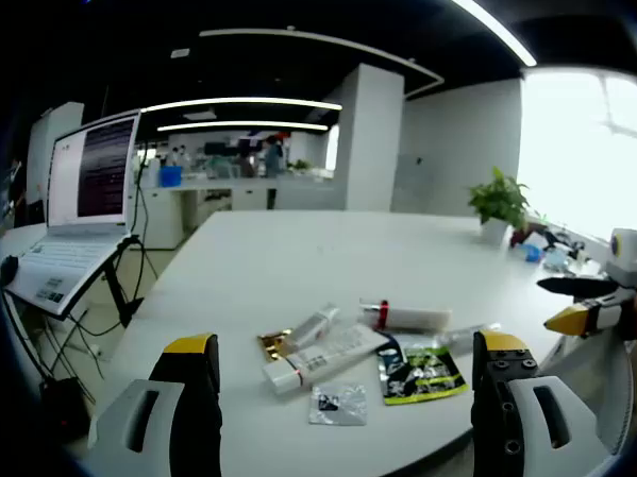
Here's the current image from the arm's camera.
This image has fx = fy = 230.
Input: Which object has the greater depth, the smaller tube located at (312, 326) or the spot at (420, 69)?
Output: The spot at (420, 69)
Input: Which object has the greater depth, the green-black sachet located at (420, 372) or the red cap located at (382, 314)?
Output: The red cap
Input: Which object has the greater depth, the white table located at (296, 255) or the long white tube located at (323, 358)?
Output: The white table
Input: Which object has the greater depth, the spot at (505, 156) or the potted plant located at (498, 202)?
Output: The spot at (505, 156)
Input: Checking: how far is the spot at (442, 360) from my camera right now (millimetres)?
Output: 262 mm
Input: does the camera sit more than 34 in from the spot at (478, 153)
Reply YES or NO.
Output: YES
